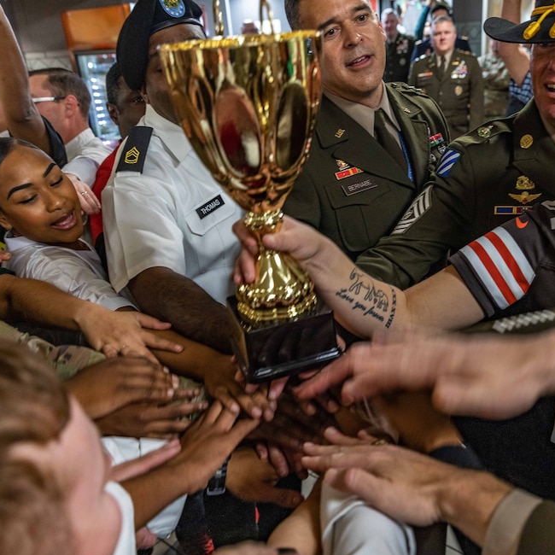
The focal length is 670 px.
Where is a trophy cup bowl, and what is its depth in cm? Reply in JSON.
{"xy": [257, 173], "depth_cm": 83.0}
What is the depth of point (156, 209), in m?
1.232
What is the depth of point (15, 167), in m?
1.370
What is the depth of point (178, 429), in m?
0.887
